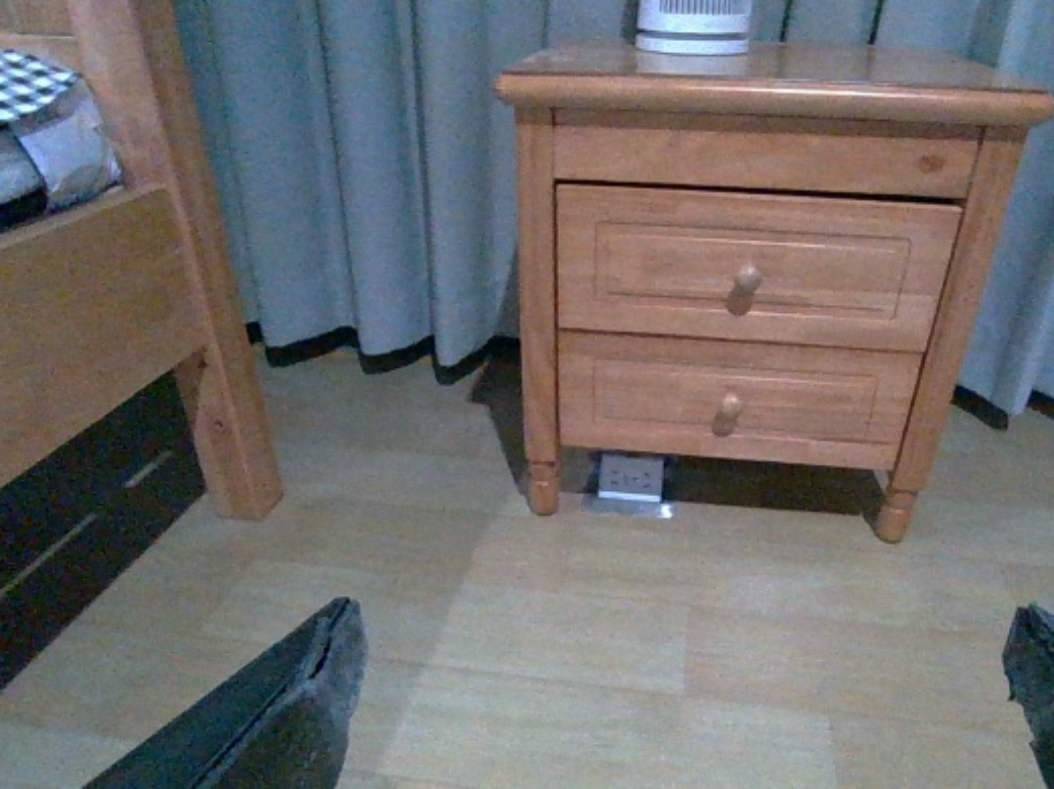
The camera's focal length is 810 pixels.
- how long the drawer at pixel (654,259) is?
A) 15.6 centimeters
B) 36.8 centimeters
C) 56.4 centimeters
D) 24.0 centimeters
- B
- teleop here, will the drawer at pixel (654,259) fit between the pads at 20 centimeters open?
A) Yes
B) No
- A
